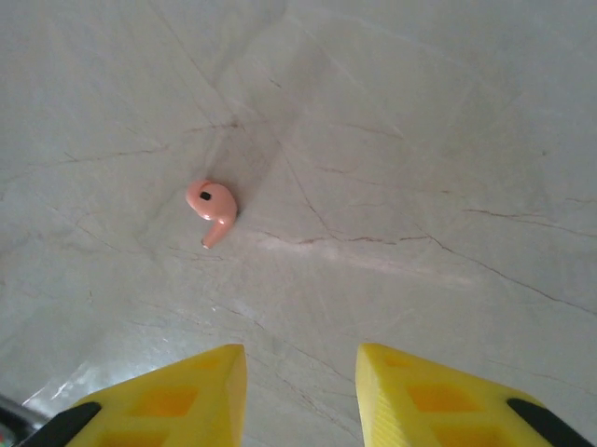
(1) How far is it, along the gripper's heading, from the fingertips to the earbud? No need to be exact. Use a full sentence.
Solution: The along-axis distance from the fingertips to the earbud works out to 70 millimetres.
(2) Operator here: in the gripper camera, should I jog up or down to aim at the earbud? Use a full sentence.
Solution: To point straight at the earbud, the robot's hand shifts in its camera picture up.
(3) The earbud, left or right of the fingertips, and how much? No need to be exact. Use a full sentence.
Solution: For the fingers to line up with the earbud, the hand should shift 36 millimetres left.
